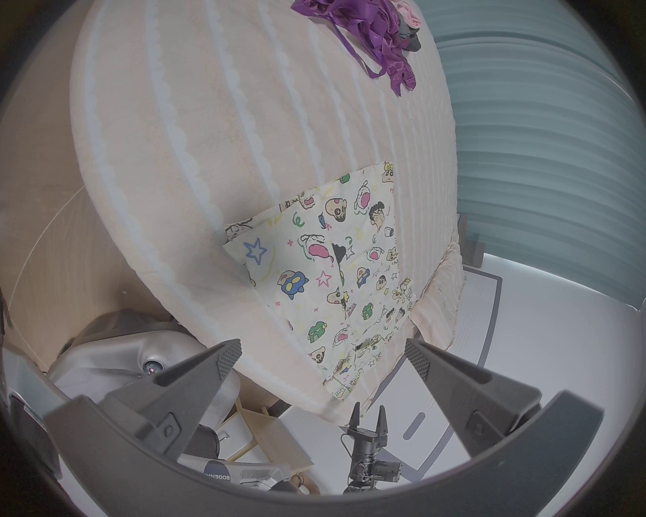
camera range to the spot at pixel column 330, row 254:
253 mm
depth reading for the spot at pixel column 347, row 405:
571 mm
farther one between the spot at pixel column 389, row 116 and the spot at pixel column 454, row 262:
the spot at pixel column 454, row 262
the spot at pixel column 355, row 243 z distance from camera:
313 mm
the spot at pixel column 456, row 281 z distance from camera:
943 mm
distance camera to the spot at pixel column 322, row 325:
304 mm
